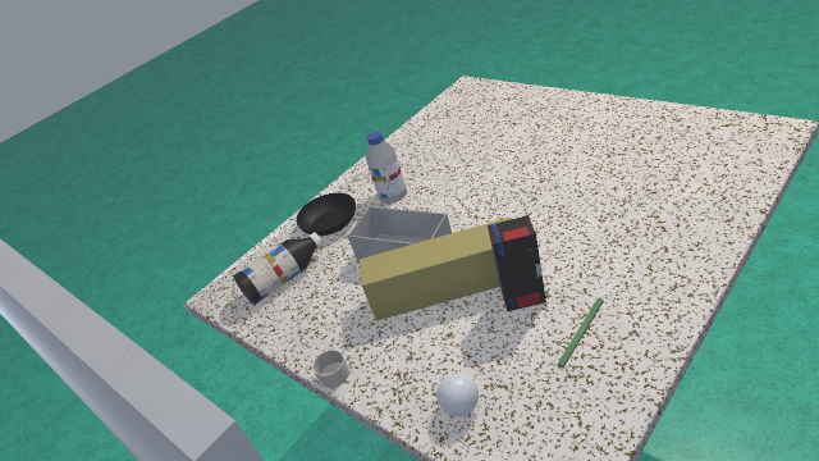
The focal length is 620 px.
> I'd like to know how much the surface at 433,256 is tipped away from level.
about 0°
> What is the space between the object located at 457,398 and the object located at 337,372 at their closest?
about 16.0cm
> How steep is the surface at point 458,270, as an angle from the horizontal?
about 90°
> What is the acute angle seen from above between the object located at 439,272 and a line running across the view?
about 8°
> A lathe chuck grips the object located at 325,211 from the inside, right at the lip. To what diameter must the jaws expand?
about 12.2cm
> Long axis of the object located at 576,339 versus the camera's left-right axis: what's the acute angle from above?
about 54°
